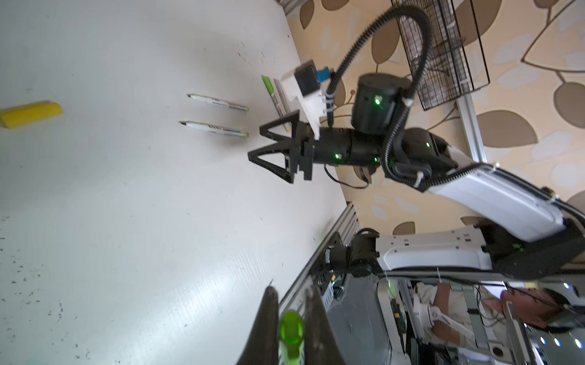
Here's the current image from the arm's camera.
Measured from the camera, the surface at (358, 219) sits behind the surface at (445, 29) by 32.4 cm.
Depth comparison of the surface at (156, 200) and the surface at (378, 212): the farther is the surface at (378, 212).
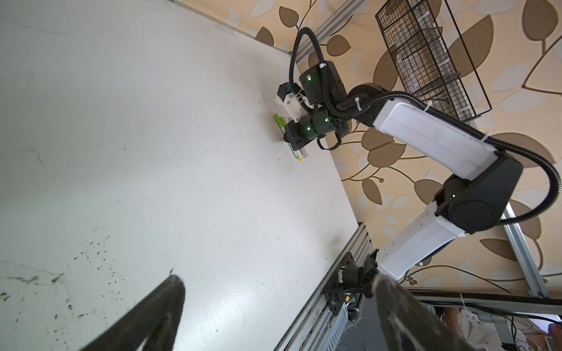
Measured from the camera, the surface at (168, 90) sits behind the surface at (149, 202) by 7.6 cm.
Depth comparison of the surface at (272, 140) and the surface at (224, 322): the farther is the surface at (272, 140).
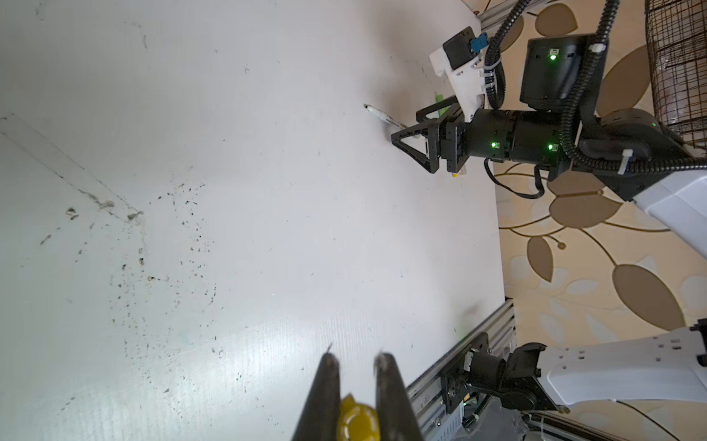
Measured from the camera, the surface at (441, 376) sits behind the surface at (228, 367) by 24.1 cm.
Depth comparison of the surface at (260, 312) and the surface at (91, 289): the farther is the surface at (260, 312).
